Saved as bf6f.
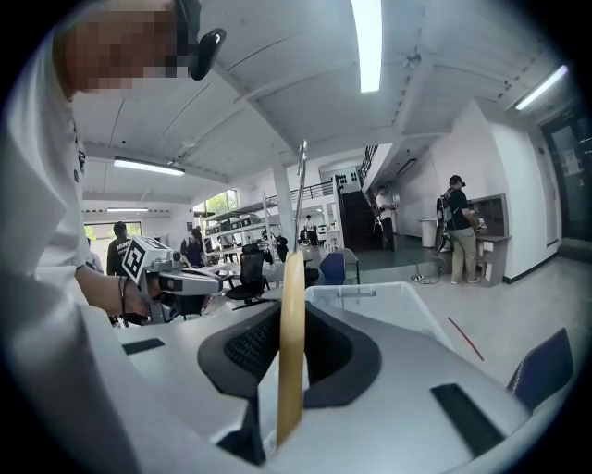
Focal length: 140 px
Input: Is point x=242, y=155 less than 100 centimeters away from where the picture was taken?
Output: No
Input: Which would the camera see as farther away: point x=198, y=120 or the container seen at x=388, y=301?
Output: point x=198, y=120
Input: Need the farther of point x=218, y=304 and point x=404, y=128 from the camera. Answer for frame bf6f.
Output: point x=218, y=304
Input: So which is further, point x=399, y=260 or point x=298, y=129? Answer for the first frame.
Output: point x=399, y=260
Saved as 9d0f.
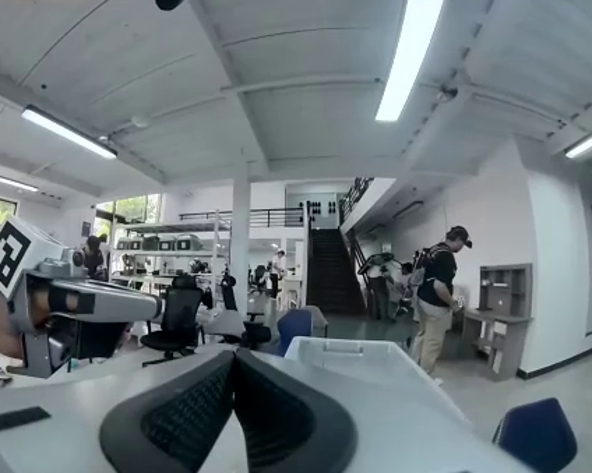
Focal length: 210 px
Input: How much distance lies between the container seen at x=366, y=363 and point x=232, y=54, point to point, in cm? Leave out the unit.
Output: 220
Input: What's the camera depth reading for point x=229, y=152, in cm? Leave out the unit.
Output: 285
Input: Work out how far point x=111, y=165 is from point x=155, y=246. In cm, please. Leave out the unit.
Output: 169
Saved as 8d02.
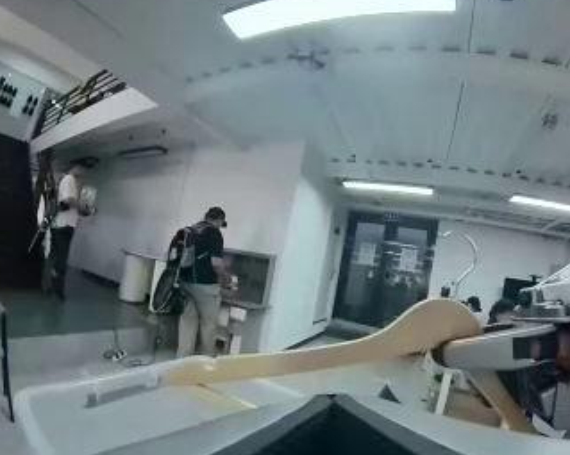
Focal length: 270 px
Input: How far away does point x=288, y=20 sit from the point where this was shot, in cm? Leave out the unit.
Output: 128
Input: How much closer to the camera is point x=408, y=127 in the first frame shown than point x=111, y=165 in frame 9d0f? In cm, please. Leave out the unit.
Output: 86
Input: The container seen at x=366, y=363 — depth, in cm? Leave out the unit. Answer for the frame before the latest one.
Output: 83
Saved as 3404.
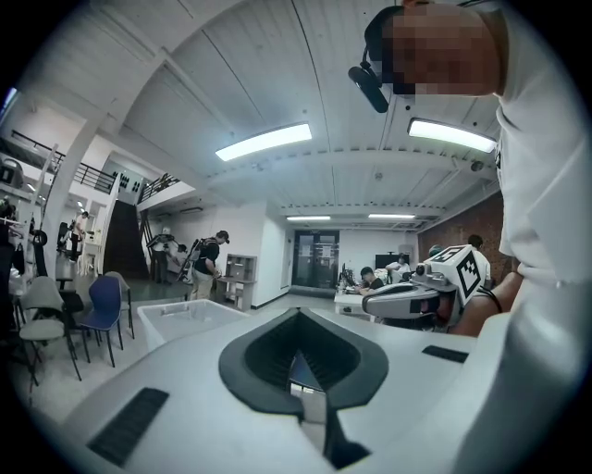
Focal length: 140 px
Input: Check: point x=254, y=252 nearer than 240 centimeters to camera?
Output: No
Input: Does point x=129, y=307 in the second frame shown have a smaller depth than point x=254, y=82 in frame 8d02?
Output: Yes
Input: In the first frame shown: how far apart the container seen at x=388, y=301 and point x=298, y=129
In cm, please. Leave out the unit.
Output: 260
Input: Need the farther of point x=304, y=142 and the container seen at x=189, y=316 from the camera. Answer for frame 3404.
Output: point x=304, y=142
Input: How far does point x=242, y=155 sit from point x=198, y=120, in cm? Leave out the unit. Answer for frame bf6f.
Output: 121
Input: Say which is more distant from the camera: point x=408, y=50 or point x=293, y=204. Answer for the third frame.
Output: point x=293, y=204
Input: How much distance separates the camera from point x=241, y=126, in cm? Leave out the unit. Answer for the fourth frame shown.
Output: 147
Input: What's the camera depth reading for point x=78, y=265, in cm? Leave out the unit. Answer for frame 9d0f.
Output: 16
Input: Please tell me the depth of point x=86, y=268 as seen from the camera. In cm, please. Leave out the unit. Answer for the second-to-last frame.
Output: 520
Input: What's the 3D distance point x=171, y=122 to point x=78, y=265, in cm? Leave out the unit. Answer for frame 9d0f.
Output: 258
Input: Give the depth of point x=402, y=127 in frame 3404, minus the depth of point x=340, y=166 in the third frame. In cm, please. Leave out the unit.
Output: -267
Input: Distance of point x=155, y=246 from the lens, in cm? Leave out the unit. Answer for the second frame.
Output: 265
